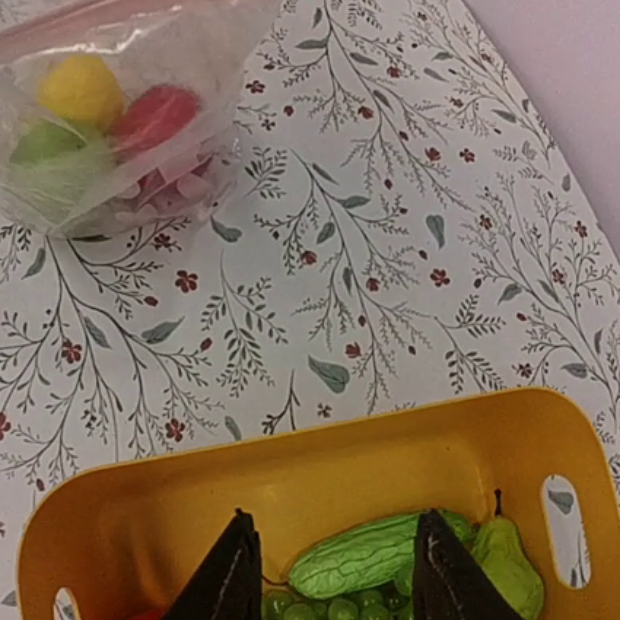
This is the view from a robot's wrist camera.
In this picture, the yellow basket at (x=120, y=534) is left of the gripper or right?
left
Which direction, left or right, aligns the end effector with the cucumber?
right
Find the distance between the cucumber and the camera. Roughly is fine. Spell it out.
twenty-six centimetres
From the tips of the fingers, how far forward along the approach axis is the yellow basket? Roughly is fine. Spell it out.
eleven centimetres
